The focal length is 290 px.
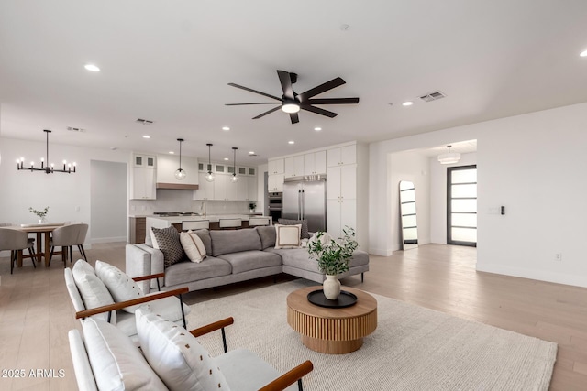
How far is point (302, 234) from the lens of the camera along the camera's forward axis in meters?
5.26

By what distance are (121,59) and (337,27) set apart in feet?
7.05

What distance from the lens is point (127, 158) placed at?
26.5ft

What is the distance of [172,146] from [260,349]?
20.4 ft

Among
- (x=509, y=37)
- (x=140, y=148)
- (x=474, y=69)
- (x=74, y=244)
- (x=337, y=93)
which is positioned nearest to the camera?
(x=509, y=37)

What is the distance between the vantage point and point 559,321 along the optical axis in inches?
120

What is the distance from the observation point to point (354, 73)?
3.22 m

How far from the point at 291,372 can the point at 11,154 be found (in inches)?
333

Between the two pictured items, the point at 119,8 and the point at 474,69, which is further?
the point at 474,69

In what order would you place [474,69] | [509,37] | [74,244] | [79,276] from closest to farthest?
[79,276], [509,37], [474,69], [74,244]

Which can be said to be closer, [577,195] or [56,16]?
[56,16]

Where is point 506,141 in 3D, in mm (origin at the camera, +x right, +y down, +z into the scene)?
(3684, -935, 5004)

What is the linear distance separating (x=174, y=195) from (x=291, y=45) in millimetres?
7691

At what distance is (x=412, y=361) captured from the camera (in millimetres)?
2277

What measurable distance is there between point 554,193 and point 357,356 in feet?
14.5

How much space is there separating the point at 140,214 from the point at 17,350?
20.3 feet

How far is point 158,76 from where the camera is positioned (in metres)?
3.30

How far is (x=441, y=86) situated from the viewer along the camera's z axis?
3.59 m

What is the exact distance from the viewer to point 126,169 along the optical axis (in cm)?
971

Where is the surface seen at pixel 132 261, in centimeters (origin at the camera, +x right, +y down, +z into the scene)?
(-199, 82, 359)

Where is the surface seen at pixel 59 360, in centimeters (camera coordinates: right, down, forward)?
(-184, 129, 227)

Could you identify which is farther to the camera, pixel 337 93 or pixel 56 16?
pixel 337 93

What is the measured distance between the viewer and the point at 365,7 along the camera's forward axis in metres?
2.15
